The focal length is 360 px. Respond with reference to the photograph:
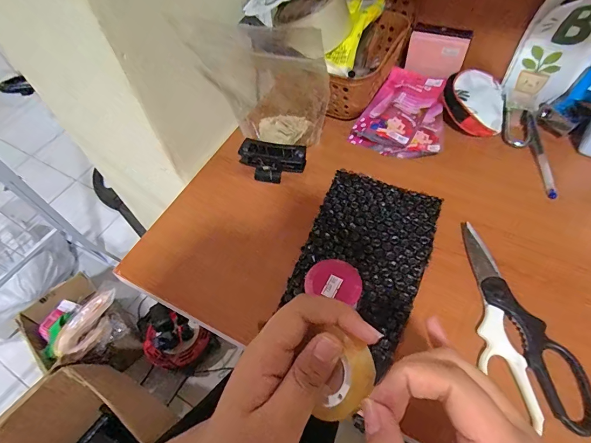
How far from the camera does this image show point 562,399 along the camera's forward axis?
0.29 meters

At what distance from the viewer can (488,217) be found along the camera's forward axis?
0.40m

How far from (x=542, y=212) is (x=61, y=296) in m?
1.09

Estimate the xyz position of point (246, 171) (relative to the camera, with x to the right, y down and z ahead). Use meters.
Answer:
(-0.063, -0.064, 0.457)

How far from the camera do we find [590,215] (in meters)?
0.39

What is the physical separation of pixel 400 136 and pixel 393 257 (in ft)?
0.52

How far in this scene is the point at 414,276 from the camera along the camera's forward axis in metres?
0.36

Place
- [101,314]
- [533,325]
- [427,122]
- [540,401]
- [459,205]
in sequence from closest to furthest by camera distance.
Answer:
[540,401] < [533,325] < [459,205] < [427,122] < [101,314]

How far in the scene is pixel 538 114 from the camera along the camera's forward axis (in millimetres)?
451

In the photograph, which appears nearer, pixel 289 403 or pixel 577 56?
pixel 289 403

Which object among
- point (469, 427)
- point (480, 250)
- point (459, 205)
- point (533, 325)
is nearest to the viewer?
point (469, 427)

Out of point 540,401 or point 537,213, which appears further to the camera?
point 537,213

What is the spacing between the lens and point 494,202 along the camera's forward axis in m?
0.41

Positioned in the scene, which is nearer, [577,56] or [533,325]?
[533,325]

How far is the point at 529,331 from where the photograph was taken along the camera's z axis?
31.9 centimetres

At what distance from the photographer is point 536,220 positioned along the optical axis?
1.299ft

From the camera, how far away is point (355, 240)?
38.7 centimetres

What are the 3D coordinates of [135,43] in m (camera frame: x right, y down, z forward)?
(-0.150, -0.167, 0.333)

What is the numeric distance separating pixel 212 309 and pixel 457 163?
0.34 meters

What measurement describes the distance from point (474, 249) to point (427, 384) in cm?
24.3

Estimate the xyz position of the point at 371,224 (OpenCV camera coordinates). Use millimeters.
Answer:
(85, 3, 396)

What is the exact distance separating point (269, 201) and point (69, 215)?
4.094 ft

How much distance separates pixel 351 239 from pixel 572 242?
233mm
